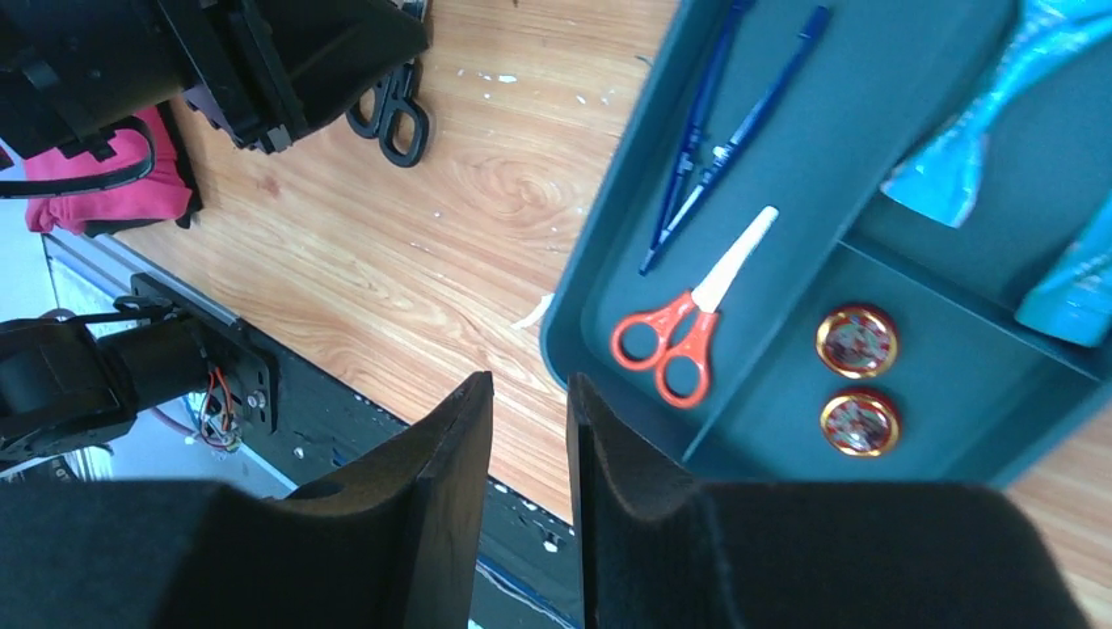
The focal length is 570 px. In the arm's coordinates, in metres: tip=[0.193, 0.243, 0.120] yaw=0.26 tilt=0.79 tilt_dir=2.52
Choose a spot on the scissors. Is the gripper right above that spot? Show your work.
Scissors: pixel (700, 300)
Going straight down, the gripper lands at: (670, 301)
Gap right in the picture ≈ 0.012 m
Gap up in the picture ≈ 0.002 m
Picture right, in the arm's axes = (cos(yaw), sin(yaw)) = (cos(0.26), sin(0.26)) = (0.966, 0.257)
Picture up, in the arm's axes = (-sin(yaw), cos(yaw)) = (-0.257, 0.966)
Move = gap right · picture right + gap up · picture up = 0.012 · (0.966, 0.257) + 0.002 · (-0.257, 0.966) = (0.011, 0.005) m
Goal = tip + move = (0.193, 0.243) + (0.011, 0.005) = (0.204, 0.248) m
Length of the move = √(0.011² + 0.005²) = 0.012 m
Lined up (within 0.02 m)? 0.012 < 0.02, so yes
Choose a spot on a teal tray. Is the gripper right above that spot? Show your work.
Teal tray: pixel (994, 387)
Going straight down, the gripper lands at: (670, 301)
Gap right in the picture ≈ 0.109 m
Gap up in the picture ≈ -0.013 m
Picture right, in the arm's axes = (cos(yaw), sin(yaw)) = (cos(0.26), sin(0.26)) = (0.966, 0.257)
Picture up, in the arm's axes = (-sin(yaw), cos(yaw)) = (-0.257, 0.966)
Move = gap right · picture right + gap up · picture up = 0.109 · (0.966, 0.257) + (-0.013) · (-0.257, 0.966) = (0.109, 0.015) m
Goal = tip + move = (0.193, 0.243) + (0.109, 0.015) = (0.302, 0.258) m
Length of the move = √(0.109² + 0.015²) = 0.110 m
Lined up (within 0.02 m)? 0.110 ≥ 0.02, so no
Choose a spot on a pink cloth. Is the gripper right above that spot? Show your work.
Pink cloth: pixel (148, 199)
Going straight down, the gripper lands at: (670, 301)
Gap right in the picture ≈ -0.351 m
Gap up in the picture ≈ 0.026 m
Picture right, in the arm's axes = (cos(yaw), sin(yaw)) = (cos(0.26), sin(0.26)) = (0.966, 0.257)
Picture up, in the arm's axes = (-sin(yaw), cos(yaw)) = (-0.257, 0.966)
Move = gap right · picture right + gap up · picture up = -0.351 · (0.966, 0.257) + 0.026 · (-0.257, 0.966) = (-0.346, -0.065) m
Goal = tip + move = (0.193, 0.243) + (-0.346, -0.065) = (-0.153, 0.178) m
Length of the move = √((-0.346)² + (-0.065)²) = 0.352 m
Lined up (within 0.02 m)? 0.352 ≥ 0.02, so no
